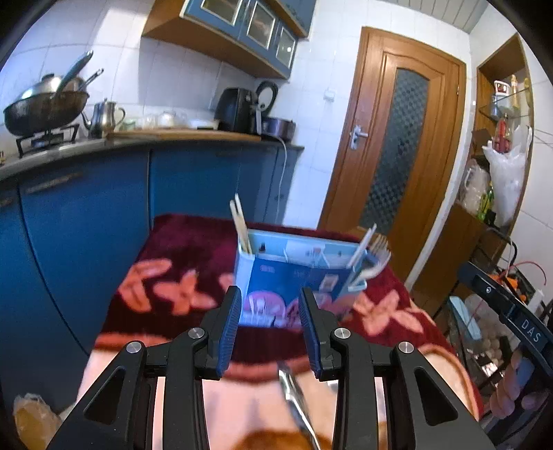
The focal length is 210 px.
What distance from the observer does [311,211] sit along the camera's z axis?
164.8 centimetres

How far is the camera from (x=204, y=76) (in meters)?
0.986

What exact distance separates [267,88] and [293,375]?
5.307ft

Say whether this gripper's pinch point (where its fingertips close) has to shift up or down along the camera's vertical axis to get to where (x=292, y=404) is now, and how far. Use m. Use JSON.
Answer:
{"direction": "down", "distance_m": 0.147}

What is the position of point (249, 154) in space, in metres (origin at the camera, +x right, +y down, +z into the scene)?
(-0.106, -0.383, 0.936)

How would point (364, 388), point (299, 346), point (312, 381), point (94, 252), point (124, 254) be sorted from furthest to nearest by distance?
1. point (124, 254)
2. point (94, 252)
3. point (299, 346)
4. point (312, 381)
5. point (364, 388)

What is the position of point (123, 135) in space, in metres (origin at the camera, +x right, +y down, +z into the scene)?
(-0.498, -0.339, 0.527)

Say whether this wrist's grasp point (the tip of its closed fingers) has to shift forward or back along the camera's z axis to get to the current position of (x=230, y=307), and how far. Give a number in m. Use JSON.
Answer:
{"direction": "back", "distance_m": 0.034}

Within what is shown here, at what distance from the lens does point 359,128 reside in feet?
4.091

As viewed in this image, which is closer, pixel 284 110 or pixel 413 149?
pixel 413 149

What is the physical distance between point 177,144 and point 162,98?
60.7 cm

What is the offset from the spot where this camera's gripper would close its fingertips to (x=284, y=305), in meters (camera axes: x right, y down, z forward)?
(0.017, 0.050, 0.126)

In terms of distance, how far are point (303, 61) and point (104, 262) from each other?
1.755 meters

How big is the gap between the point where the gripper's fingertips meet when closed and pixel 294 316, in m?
0.162

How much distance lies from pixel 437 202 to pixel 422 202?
4.99 inches

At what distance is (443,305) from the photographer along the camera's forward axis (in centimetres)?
53.2

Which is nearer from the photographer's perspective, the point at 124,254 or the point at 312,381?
the point at 312,381

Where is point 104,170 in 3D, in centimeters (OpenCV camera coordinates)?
(-39.5, -15.8, 37.2)

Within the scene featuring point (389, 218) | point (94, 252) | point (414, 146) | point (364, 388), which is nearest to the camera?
point (364, 388)

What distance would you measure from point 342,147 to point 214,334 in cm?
153.3

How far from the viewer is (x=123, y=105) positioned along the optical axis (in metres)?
0.667

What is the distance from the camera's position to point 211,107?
46.25 inches

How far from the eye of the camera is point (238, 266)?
0.786 ft

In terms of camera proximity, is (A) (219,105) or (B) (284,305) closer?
(B) (284,305)

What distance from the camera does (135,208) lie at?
1.660ft

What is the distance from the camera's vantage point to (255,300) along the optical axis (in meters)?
0.252

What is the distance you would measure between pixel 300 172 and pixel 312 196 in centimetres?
20.0
